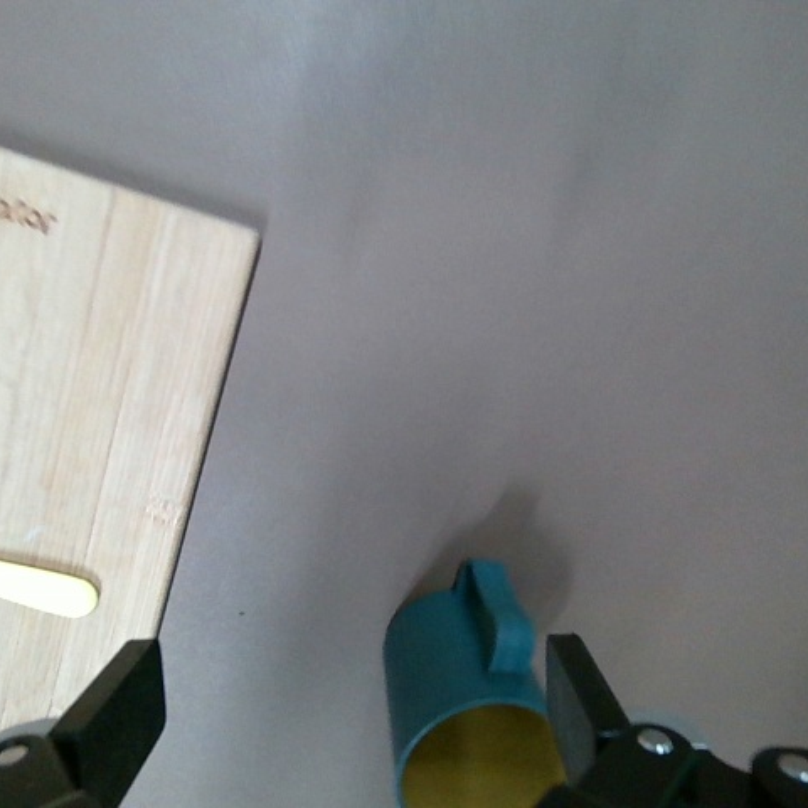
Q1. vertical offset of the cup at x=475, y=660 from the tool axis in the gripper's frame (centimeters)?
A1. 6.9 centimetres down

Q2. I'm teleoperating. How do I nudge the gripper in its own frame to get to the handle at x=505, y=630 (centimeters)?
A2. 5.7 centimetres right, then 4.9 centimetres down, then 10.9 centimetres forward

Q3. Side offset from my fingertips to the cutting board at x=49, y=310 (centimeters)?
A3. 14.2 centimetres left

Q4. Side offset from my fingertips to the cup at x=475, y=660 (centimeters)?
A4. 4.6 centimetres right

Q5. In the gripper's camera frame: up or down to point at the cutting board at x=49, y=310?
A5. Up

